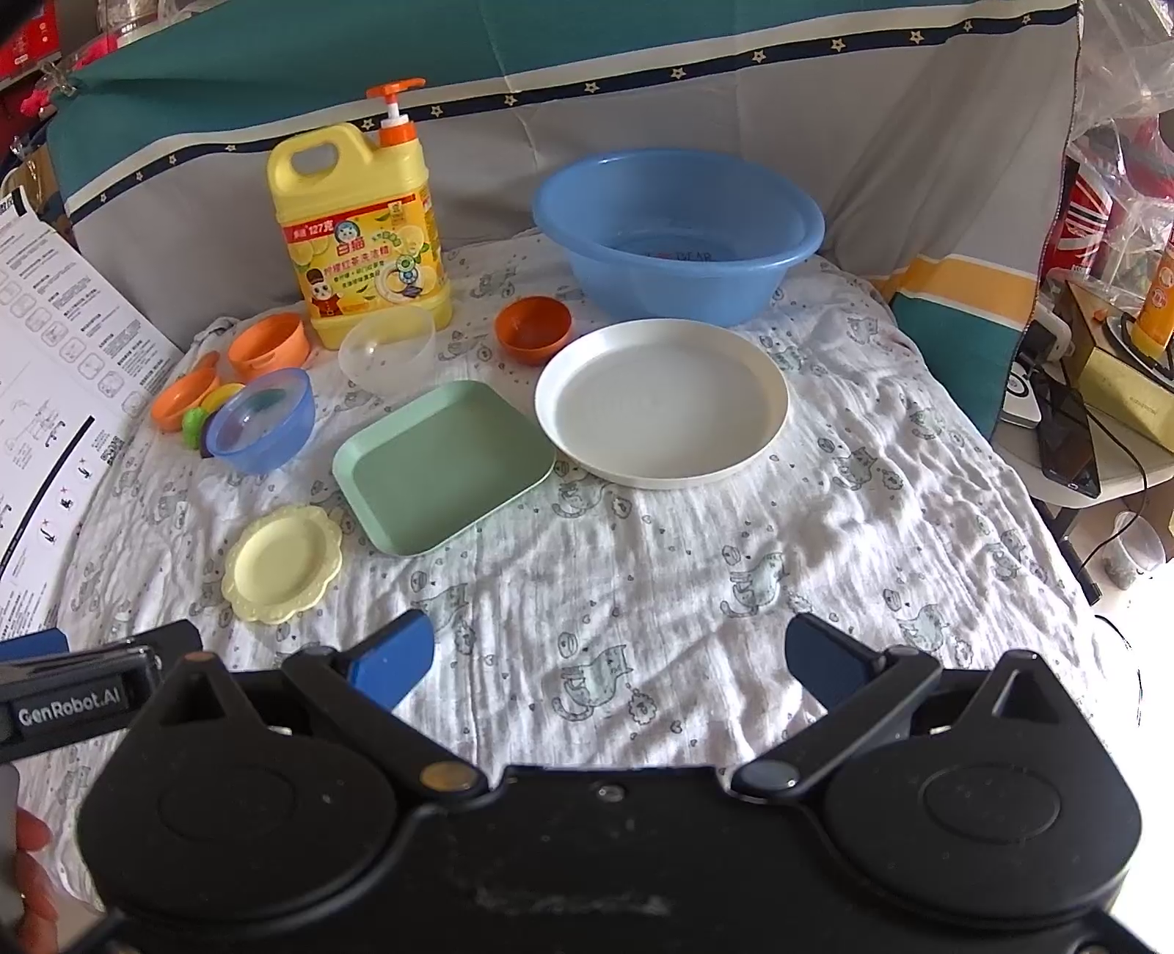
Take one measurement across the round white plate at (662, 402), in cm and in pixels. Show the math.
Physical span ≈ 19.2 cm
Edges: (534, 404), (794, 404)
Span in the image = 794 − 534 = 260 px
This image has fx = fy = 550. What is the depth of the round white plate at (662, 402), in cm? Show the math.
Depth = focal length × physical span ÷ span in the image = 550 × 19.2 ÷ 260 = 40.6 cm
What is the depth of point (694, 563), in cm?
31.6
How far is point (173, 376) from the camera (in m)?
0.504
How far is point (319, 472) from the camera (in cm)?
38.9
